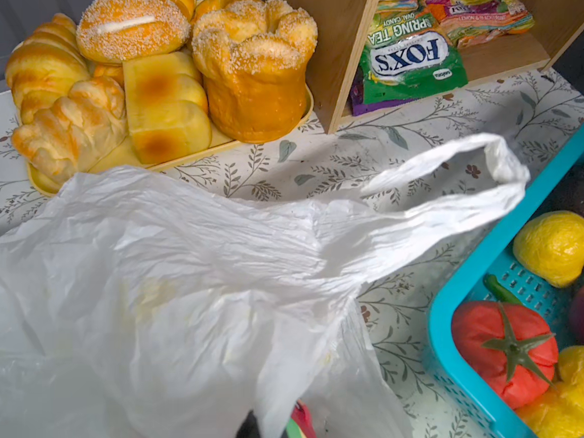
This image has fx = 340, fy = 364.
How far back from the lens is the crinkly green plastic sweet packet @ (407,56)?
386 mm
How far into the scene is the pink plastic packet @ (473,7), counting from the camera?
451 mm
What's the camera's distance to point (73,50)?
358 mm
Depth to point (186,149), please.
341 mm
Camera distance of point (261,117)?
340 mm
